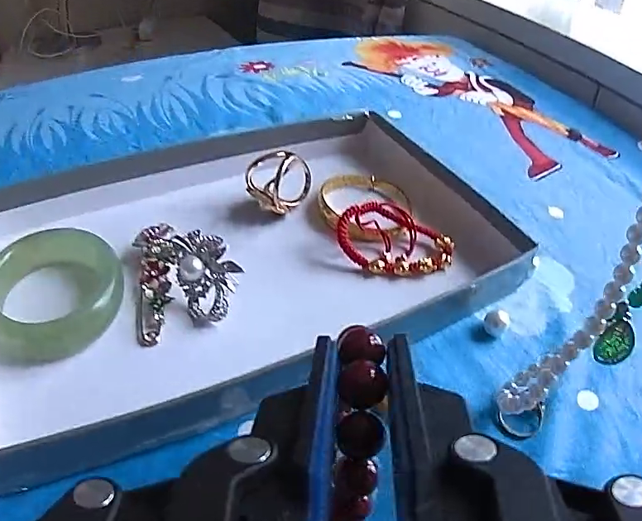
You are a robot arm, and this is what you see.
The spot at [487, 26] has a depth from the camera of 65.6 cm.
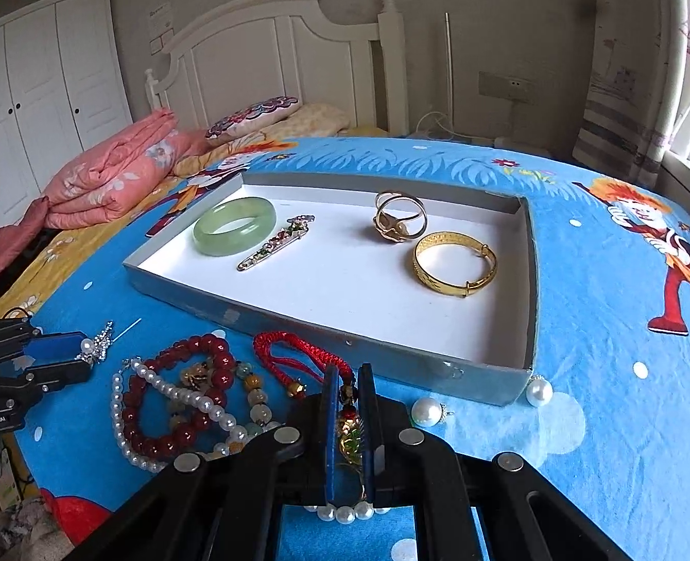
The spot at [464, 40] has a depth from the camera of 79.7 cm.
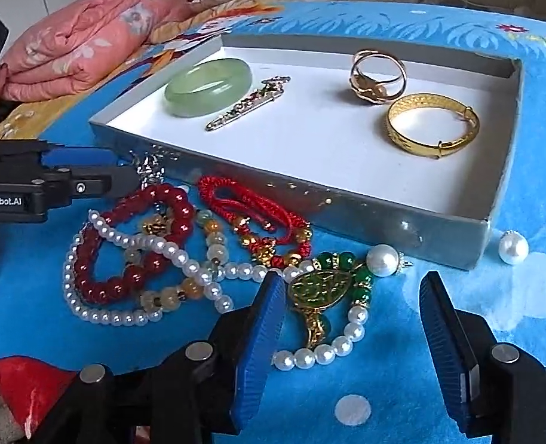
The spot at [374, 149] has a depth from the camera of 20.7 cm.
